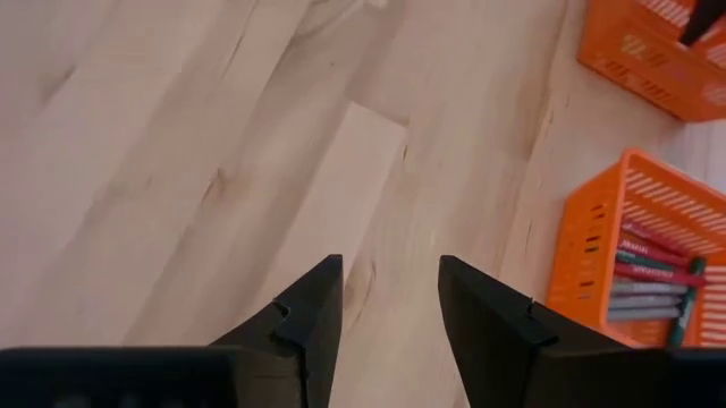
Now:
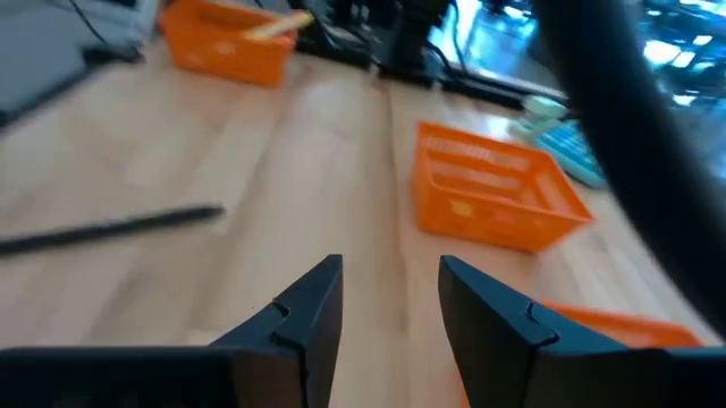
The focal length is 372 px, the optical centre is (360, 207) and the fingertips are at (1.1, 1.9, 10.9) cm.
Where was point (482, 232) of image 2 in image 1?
[641, 82]
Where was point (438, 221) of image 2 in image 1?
[598, 54]
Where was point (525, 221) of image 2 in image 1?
[696, 82]
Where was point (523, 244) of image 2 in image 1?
[678, 109]
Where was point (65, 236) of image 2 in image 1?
out of view
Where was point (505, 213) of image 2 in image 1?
[678, 65]
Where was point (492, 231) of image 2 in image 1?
[653, 83]
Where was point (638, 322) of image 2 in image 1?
out of view
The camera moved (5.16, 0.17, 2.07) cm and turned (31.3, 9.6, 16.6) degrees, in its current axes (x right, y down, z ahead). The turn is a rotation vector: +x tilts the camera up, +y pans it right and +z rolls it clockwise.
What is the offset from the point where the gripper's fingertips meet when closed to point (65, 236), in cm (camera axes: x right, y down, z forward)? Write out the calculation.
In image 1: out of view, so can't triangulate
Estimated depth ≈ 23.4 cm
Right of the camera ≈ -18.9 cm
Down from the camera ≈ 1.8 cm
Offset = (right, down, depth) - fingertips = (-18.9, 1.8, 23.4) - (1.1, 1.9, 10.9) = (-20.0, -0.1, 12.5) cm
Between the fingers? no
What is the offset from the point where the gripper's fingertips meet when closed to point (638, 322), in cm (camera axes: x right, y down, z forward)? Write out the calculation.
In image 1: out of view, so can't triangulate
Estimated depth ≈ 23.2 cm
Right of the camera ≈ 17.6 cm
Down from the camera ≈ 7.3 cm
Offset = (right, down, depth) - fingertips = (17.6, 7.3, 23.2) - (1.1, 1.9, 10.9) = (16.5, 5.4, 12.3) cm
Between the fingers? no
